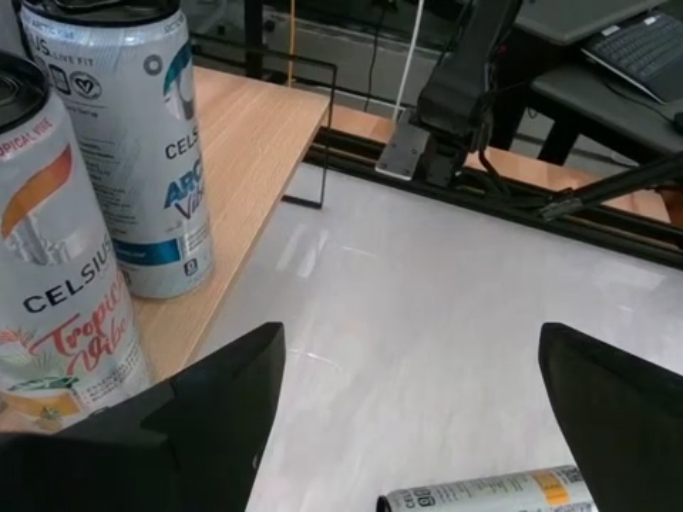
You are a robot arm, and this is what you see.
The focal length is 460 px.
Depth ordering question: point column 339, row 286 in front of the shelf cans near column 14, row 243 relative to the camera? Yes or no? No.
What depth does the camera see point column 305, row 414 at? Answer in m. Approx. 0.387 metres.
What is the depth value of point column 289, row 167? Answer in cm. Approx. 37.1 centimetres.
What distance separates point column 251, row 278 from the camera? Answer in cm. Approx. 48.4 centimetres.
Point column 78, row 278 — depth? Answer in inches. Approx. 6.0 inches.
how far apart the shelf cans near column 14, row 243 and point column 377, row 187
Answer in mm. Approx. 512 millimetres.
